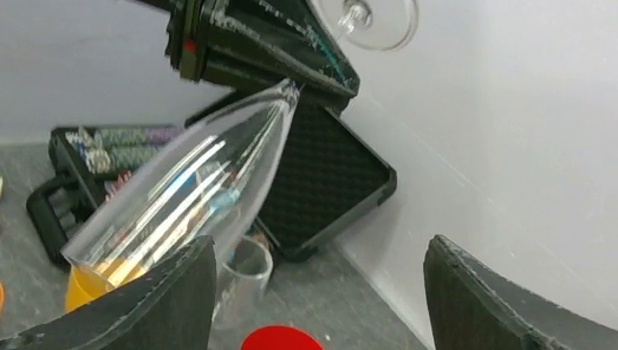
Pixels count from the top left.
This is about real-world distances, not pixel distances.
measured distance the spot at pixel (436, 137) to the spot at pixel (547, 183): 176 mm
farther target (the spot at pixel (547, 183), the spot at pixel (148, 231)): The spot at pixel (547, 183)
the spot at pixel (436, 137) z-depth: 770 mm
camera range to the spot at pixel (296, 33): 266 mm
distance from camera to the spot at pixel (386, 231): 845 mm
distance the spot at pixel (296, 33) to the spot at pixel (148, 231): 125 mm
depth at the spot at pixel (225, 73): 269 mm
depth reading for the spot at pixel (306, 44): 266 mm
